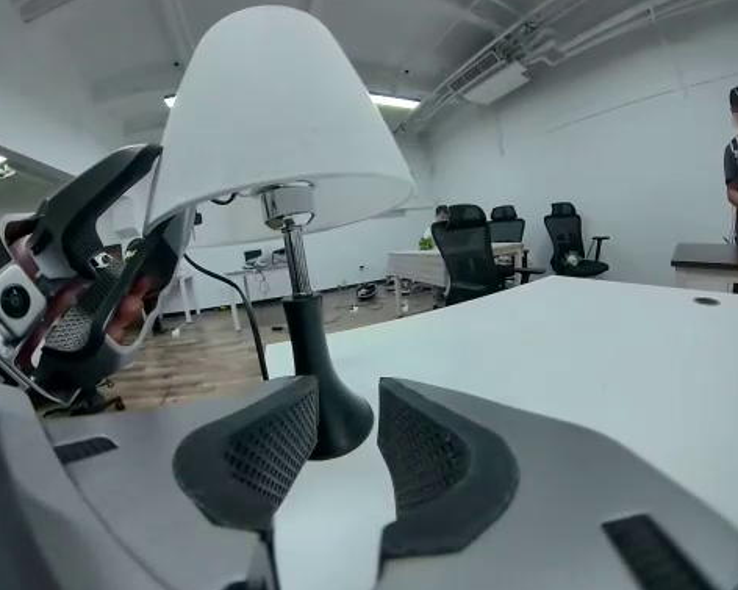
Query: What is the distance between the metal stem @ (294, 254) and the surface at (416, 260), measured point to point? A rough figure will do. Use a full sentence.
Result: Going straight from the metal stem @ (294, 254) to the surface at (416, 260) covers 7 feet.
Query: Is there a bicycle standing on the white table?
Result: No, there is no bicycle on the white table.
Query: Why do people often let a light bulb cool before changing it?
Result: A bulb that has been on can be hot enough to burn your fingers.
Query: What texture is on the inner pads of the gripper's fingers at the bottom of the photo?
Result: A mesh-like grid texture
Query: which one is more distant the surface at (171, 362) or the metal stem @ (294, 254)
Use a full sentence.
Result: Depth comparison of the surface at (171, 362) and the metal stem @ (294, 254): the farther is the surface at (171, 362).
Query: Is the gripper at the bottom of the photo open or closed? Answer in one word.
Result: Open
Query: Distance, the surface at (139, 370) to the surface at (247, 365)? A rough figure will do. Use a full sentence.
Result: The Euclidean distance from the surface at (139, 370) to the surface at (247, 365) measures 4 feet.
